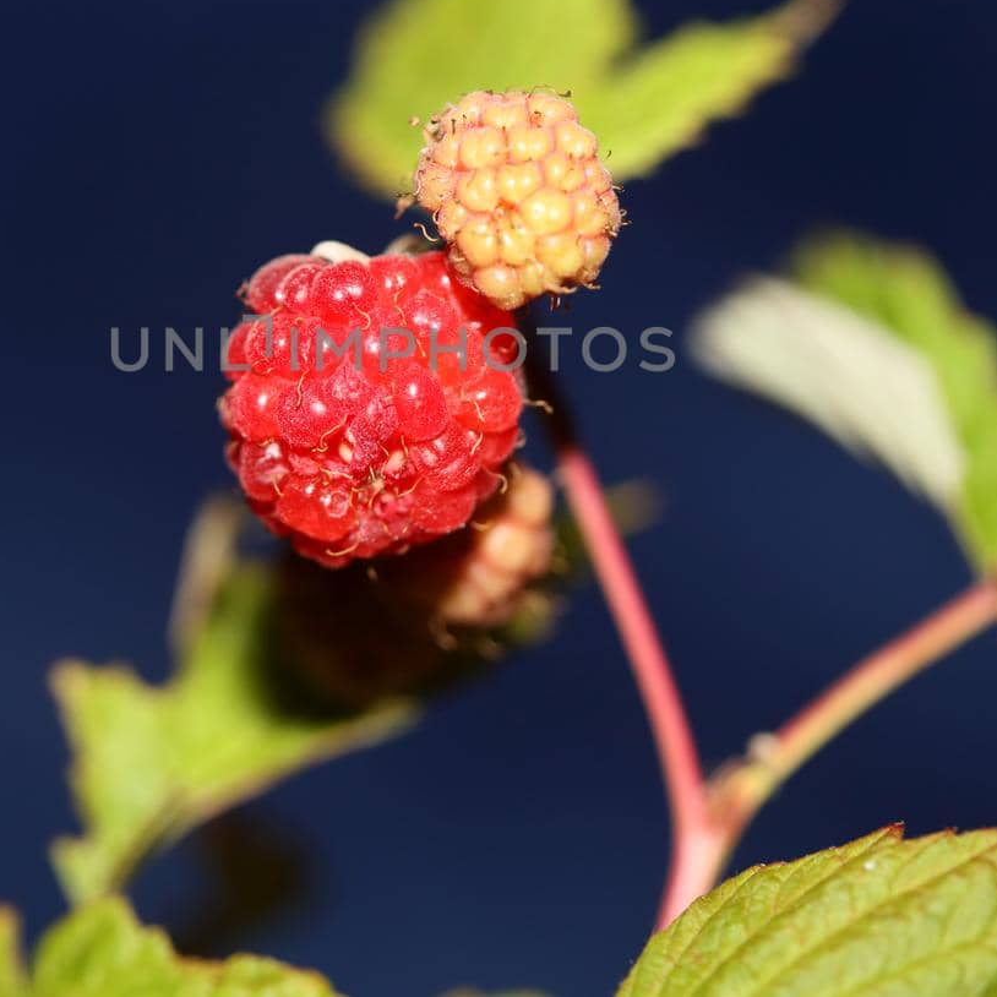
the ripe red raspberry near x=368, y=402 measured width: 1.6 centimetres
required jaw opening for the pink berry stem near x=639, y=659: 0.2 centimetres
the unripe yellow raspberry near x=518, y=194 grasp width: 1.2 centimetres
